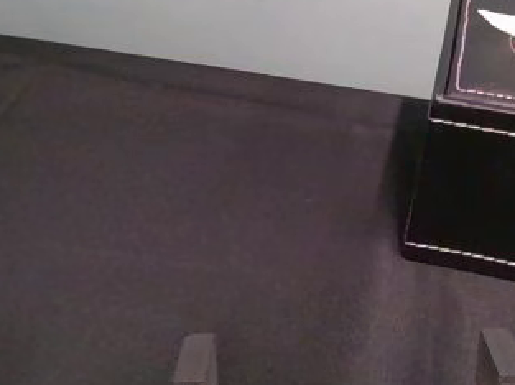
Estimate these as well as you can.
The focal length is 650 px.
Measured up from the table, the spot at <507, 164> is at 7.0 cm.
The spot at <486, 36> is 9.7 cm above the table.
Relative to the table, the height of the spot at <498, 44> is 9.7 cm.
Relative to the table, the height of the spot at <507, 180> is 6.1 cm.
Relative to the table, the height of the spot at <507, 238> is 2.8 cm.
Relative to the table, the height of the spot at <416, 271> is 0.0 cm.
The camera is 24.0 cm above the table.
